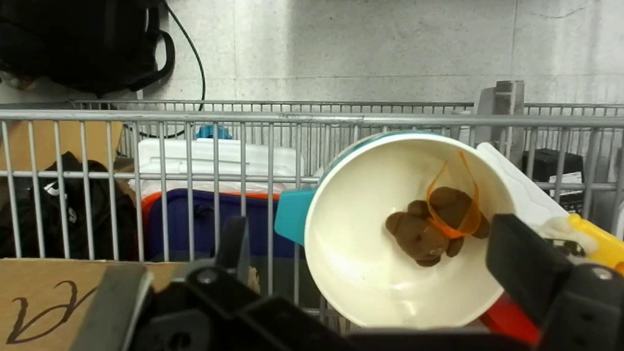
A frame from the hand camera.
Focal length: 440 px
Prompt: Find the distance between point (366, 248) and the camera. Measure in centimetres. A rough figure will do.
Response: around 30 centimetres

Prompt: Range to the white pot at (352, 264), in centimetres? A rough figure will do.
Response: around 29 centimetres

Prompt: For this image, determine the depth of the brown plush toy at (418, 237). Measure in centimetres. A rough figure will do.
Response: around 29 centimetres

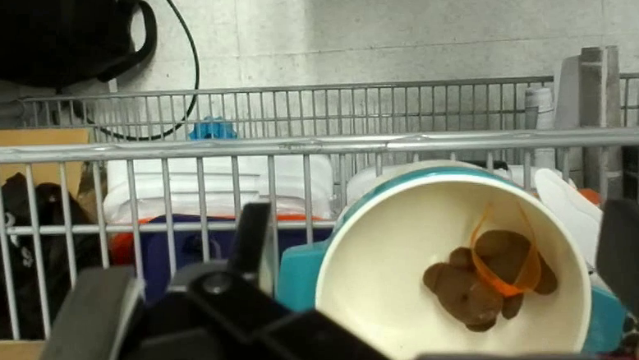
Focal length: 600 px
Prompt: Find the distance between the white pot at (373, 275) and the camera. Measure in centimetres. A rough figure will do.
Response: around 31 centimetres

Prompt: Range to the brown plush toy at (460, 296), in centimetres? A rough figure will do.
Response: around 31 centimetres

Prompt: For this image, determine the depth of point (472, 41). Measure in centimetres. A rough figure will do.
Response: around 99 centimetres

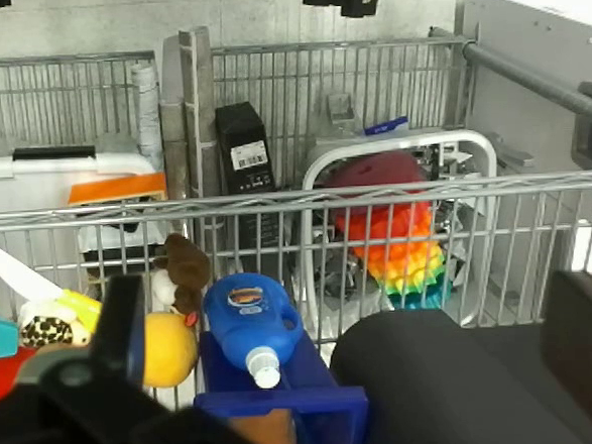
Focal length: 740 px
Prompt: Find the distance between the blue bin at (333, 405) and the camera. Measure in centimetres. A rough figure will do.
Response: around 57 centimetres

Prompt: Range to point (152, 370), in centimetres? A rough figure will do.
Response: around 61 centimetres

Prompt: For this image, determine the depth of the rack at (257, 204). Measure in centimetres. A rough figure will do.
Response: around 65 centimetres

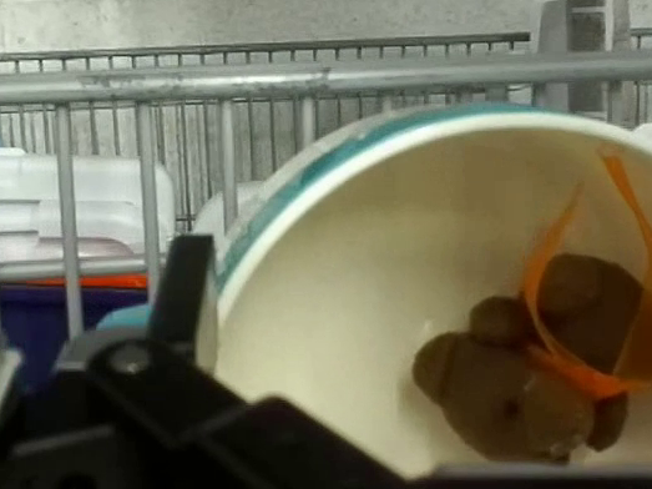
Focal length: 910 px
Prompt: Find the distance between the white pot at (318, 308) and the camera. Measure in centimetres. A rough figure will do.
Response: around 21 centimetres

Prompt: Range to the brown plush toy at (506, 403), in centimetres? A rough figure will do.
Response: around 21 centimetres

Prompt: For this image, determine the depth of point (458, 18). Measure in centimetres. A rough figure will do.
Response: around 93 centimetres

